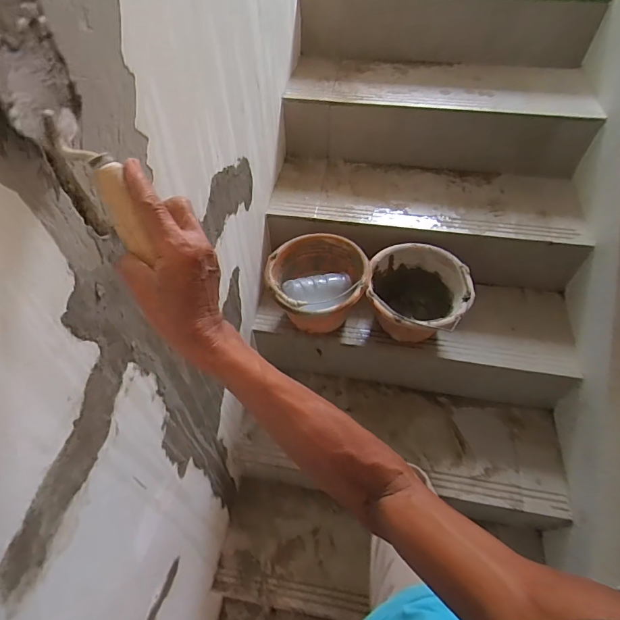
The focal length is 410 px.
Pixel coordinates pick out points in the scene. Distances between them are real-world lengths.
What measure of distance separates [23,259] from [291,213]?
0.805m

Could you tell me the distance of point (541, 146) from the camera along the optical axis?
3.548 ft

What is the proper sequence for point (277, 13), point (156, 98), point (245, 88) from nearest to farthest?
1. point (156, 98)
2. point (245, 88)
3. point (277, 13)

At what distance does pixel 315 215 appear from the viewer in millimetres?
1071

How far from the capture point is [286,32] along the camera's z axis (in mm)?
1039

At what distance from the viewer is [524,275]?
112.1 centimetres

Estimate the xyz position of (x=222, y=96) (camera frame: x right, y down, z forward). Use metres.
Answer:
(-0.148, -0.361, 0.692)

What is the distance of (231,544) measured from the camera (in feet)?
3.458

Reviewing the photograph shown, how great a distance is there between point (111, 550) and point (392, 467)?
0.407 m

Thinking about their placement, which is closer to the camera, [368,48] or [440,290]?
[440,290]

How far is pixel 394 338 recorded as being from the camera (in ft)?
3.438

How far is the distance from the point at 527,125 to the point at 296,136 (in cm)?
63.5

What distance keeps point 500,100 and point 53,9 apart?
1032 millimetres

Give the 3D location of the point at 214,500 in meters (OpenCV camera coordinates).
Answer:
(-0.222, 0.441, 0.948)

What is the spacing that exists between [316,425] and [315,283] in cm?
64.3

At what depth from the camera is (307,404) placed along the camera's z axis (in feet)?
1.259

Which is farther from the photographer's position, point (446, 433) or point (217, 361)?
point (446, 433)

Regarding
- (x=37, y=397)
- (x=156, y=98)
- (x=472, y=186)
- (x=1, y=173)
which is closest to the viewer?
(x=1, y=173)

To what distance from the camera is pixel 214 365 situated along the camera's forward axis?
357mm

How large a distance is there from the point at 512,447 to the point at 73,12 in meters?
1.140

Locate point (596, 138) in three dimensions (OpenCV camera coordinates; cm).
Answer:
(69.6, -41.8, 99.4)

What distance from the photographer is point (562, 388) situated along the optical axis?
3.271ft

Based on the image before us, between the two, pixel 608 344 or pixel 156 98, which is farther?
pixel 608 344
